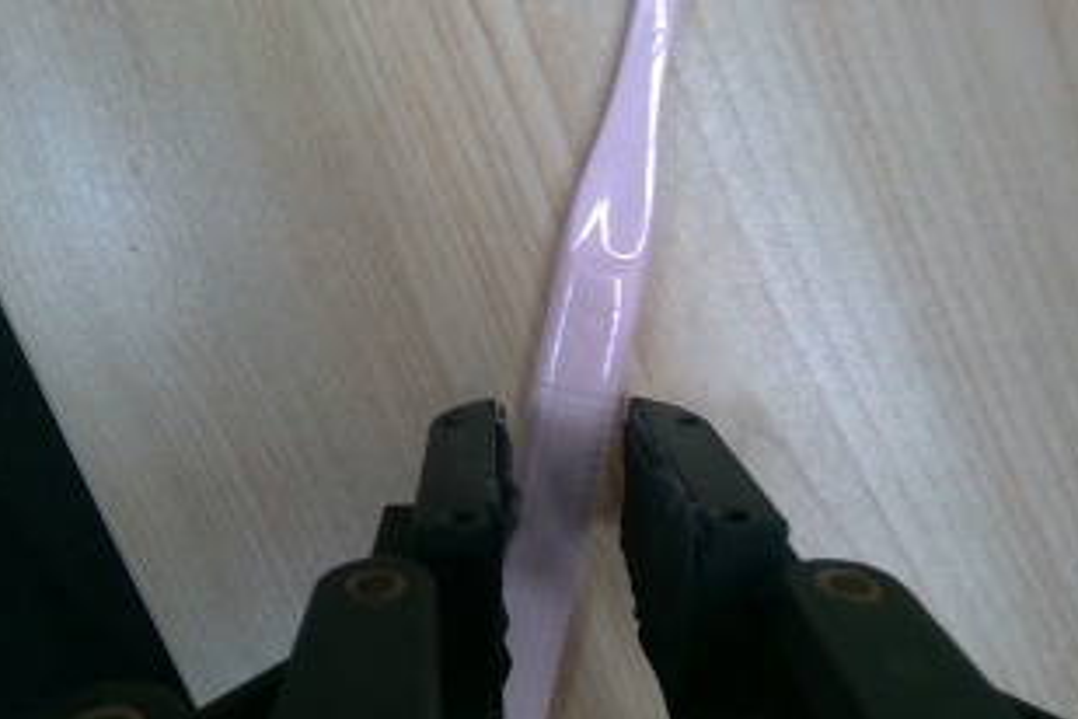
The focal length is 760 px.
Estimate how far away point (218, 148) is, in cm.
11.2
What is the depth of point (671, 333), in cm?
11.3
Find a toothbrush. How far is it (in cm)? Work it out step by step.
Pixel: (605, 249)
Endpoints: (532, 411), (611, 428)
Span in the image = sqrt((611 - 532)**2 + (428 - 411)**2) = 81 px
Real span ~ 1.2 cm
Depth = focal length * real span / span in the image = 760 * 1.2 / 81 = 11.3 cm
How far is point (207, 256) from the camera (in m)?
0.115
